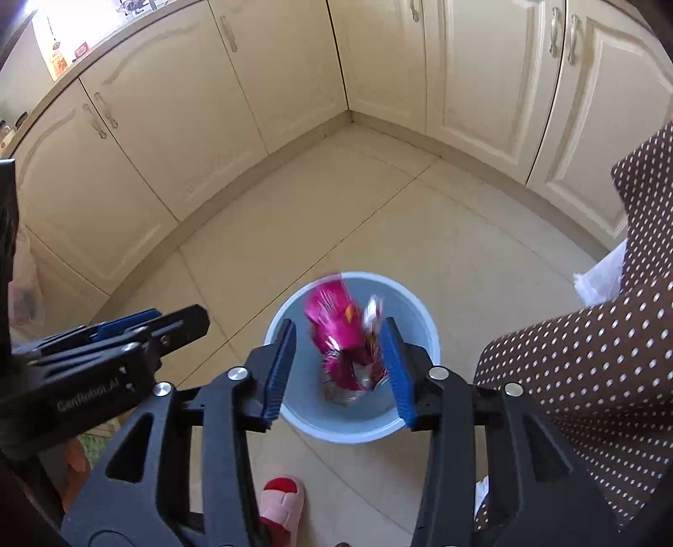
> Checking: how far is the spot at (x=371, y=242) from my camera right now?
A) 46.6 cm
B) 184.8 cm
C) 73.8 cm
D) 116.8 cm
C) 73.8 cm
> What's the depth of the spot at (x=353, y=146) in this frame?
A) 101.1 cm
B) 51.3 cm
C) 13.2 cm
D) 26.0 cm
A) 101.1 cm
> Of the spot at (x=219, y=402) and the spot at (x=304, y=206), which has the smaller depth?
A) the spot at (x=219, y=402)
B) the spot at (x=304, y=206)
A) the spot at (x=219, y=402)
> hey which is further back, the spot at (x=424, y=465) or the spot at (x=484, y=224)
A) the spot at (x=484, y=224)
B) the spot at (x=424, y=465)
A) the spot at (x=484, y=224)
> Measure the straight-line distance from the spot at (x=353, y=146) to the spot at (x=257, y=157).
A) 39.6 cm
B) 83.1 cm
A) 39.6 cm
